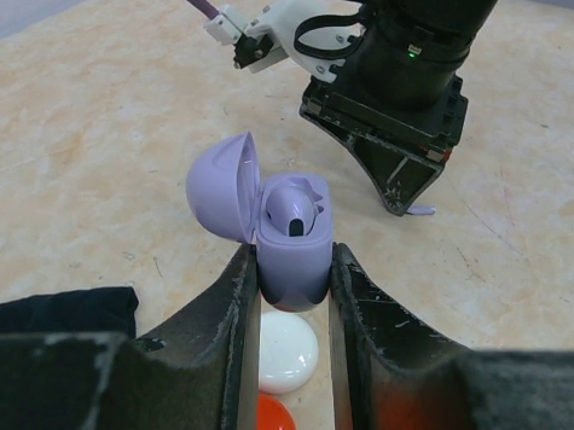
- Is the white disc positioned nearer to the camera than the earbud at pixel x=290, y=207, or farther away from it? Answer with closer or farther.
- Farther
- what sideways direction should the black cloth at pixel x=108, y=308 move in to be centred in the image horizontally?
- Right
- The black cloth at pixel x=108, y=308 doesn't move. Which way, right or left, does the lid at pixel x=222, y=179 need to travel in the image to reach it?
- Left
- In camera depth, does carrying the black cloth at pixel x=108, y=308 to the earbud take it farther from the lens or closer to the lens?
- Closer
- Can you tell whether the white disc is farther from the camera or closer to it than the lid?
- Farther
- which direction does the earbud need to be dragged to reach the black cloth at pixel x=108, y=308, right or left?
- Left
